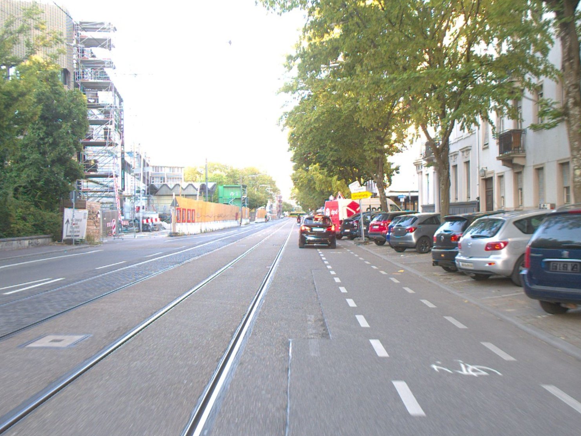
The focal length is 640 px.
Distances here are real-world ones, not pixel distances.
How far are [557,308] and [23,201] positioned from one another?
1215 inches

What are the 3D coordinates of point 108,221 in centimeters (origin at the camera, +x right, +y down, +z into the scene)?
(-1424, 29, 4961)

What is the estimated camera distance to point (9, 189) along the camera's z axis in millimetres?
36555

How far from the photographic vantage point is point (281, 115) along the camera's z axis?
35011mm

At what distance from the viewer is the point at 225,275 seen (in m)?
16.7

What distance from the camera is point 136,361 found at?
6.82m

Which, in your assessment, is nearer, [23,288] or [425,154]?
[23,288]

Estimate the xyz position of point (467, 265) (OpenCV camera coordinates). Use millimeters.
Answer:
(3714, 946, 13403)

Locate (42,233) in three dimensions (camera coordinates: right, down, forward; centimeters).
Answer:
(-1392, 84, 3566)

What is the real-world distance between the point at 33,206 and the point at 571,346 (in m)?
34.5

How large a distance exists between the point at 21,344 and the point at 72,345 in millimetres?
645

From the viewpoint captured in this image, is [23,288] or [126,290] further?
[23,288]

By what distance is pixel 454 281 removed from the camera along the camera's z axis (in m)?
14.4

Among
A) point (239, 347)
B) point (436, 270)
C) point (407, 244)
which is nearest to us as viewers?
point (239, 347)

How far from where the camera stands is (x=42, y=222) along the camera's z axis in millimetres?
35526

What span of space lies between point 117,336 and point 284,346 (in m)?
2.28

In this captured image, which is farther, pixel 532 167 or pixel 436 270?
pixel 532 167

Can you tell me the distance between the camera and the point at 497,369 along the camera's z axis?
6469mm

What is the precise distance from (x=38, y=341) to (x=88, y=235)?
1295 inches

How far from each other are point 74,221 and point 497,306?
29273 millimetres

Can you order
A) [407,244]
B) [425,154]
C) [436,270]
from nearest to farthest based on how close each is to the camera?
[436,270], [407,244], [425,154]

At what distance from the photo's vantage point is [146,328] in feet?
29.3

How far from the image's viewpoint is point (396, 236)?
2506 cm
